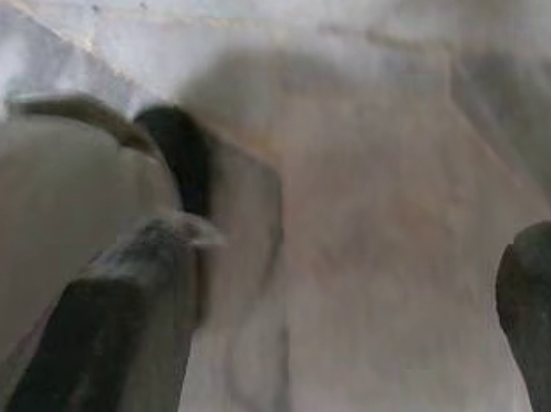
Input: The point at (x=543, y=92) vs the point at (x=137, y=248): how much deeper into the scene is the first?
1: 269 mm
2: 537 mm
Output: 2: 537 mm
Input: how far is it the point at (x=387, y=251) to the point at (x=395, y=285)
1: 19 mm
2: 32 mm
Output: 2: 32 mm
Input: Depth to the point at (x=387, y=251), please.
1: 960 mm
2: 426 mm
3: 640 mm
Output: 3: 640 mm
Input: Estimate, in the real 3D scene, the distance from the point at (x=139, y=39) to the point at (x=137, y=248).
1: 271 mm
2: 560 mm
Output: 2: 560 mm
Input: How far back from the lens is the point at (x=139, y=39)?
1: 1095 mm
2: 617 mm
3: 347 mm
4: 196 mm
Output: 2: 617 mm
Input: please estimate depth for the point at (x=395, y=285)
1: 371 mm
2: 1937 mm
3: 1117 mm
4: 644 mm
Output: 4: 644 mm
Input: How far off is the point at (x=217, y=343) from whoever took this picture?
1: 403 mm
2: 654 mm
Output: 2: 654 mm
